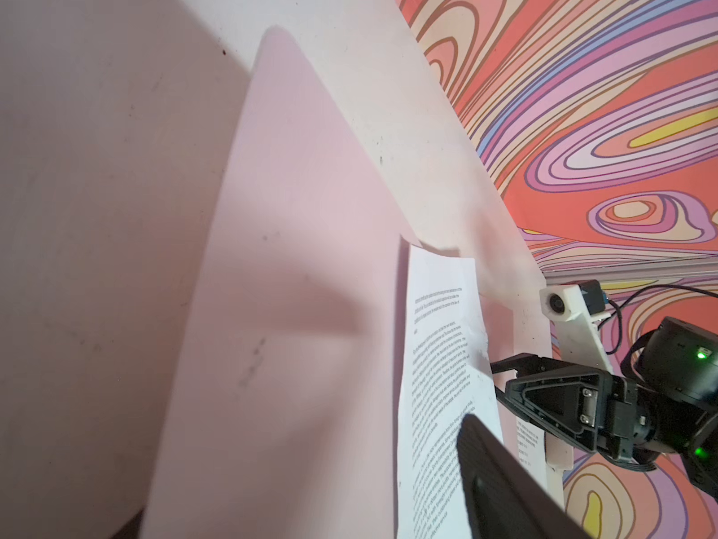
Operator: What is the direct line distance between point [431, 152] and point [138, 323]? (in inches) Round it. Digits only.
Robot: 11
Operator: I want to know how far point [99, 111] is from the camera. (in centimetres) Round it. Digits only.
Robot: 9
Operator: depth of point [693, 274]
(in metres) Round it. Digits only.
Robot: 0.72
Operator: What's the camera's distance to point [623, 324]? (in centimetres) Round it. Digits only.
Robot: 76
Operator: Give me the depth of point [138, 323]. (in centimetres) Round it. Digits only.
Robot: 10
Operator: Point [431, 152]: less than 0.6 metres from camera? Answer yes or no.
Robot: yes
